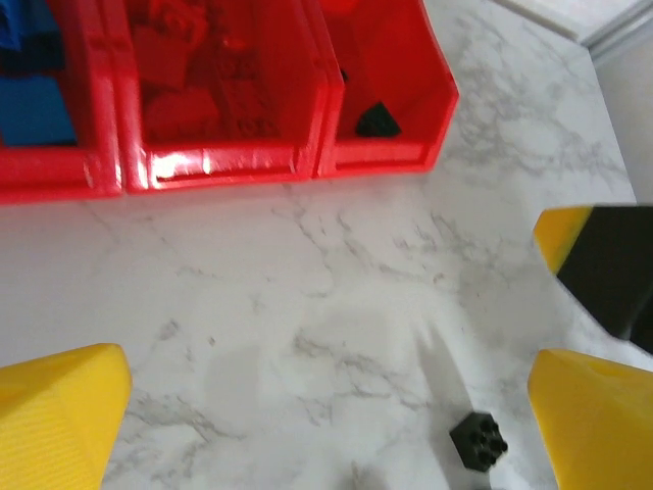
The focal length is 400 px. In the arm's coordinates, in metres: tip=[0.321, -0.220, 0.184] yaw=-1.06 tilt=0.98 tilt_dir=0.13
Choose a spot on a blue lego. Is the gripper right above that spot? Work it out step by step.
Blue lego: at (35, 119)
Where the gripper would land: (188, 379)
Gap right in the image ≈ -0.102 m
Gap up in the image ≈ 0.123 m
Image right, in the arm's axes = (cos(yaw), sin(yaw)) = (cos(-1.06), sin(-1.06)) = (0.489, -0.872)
Image up, in the arm's axes = (-sin(yaw), cos(yaw)) = (0.872, 0.489)
Move = gap right × image right + gap up × image up = -0.102 × (0.489, -0.872) + 0.123 × (0.872, 0.489) = (0.057, 0.149) m
New position = tip + move = (0.321, -0.220) + (0.057, 0.149) = (0.378, -0.071) m
Length of the move = √(0.057² + 0.149²) = 0.160 m
Lined up (within 0.02 m)? 0.160 ≥ 0.02, so no
